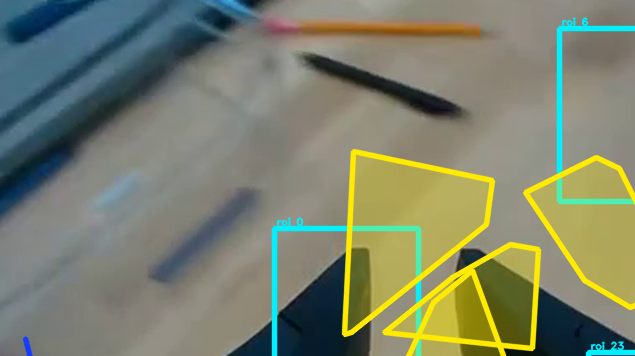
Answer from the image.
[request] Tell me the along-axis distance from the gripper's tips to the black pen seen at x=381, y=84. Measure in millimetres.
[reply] around 325 mm
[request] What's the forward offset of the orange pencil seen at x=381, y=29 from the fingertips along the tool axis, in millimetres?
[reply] around 381 mm
